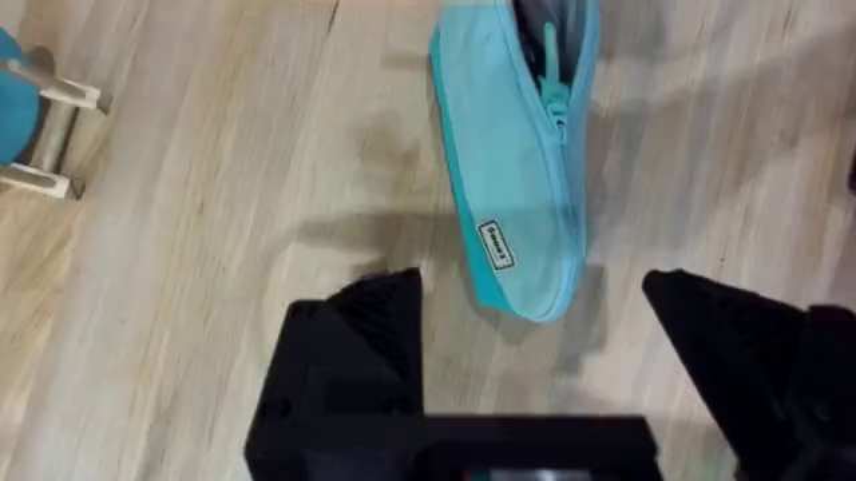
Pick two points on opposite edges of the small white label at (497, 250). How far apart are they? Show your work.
Real size ≈ 3.2 cm
Opposite edges: (486, 222), (505, 268)
Size in pixels = √((505 − 486)² + (268 − 222)²) = 50 px
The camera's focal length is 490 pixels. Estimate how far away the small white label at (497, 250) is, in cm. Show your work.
Distance from the camera = focal length × real size ÷ size in pixels = 490 × 3.2 ÷ 50 = 31.4 cm
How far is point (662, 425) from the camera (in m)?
0.358
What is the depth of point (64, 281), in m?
0.360
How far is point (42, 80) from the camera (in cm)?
32.2
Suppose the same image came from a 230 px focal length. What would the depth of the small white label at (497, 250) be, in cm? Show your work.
Distance from the camera = focal length × real size ÷ size in pixels = 230 × 3.2 ÷ 50 = 14.7 cm
